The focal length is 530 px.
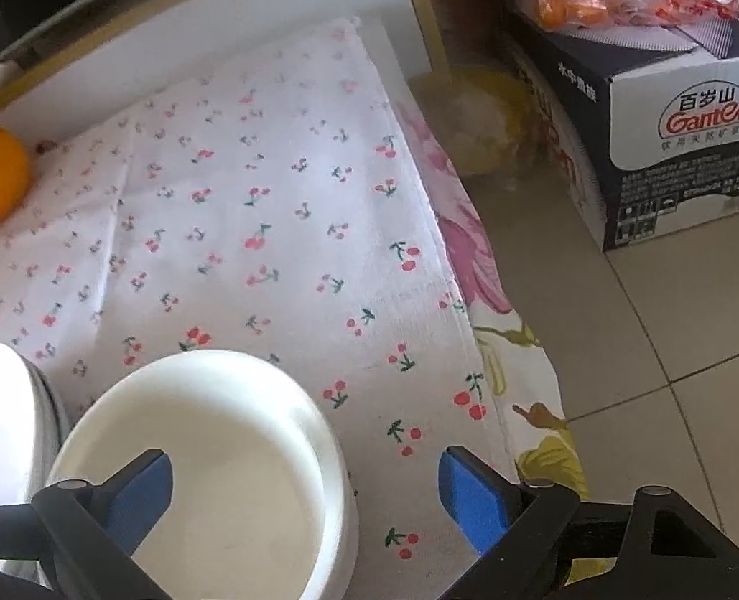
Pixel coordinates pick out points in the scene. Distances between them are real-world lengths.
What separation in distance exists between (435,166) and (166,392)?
0.632 feet

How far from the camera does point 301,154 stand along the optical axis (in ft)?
1.040

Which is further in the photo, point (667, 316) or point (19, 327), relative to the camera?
point (667, 316)

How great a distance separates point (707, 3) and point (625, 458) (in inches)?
17.46

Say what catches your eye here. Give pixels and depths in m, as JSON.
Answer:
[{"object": "Ganten carton", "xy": [686, 135], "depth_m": 0.451}]

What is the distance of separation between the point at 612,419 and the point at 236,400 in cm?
43.3

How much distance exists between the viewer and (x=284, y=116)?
349mm

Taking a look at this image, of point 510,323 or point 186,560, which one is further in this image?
point 510,323

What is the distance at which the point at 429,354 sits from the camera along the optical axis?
0.704 ft

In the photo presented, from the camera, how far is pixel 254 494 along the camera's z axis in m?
0.176

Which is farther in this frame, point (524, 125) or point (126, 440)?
point (524, 125)

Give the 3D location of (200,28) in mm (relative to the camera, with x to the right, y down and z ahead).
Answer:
(-144, -245, 418)

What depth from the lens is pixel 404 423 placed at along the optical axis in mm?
201

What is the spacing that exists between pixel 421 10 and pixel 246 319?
1.180 ft

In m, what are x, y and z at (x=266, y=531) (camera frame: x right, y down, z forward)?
(-0.035, 0.081, 0.174)

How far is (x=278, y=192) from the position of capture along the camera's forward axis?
0.304 meters

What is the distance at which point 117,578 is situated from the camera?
0.058m

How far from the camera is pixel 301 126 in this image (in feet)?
1.098
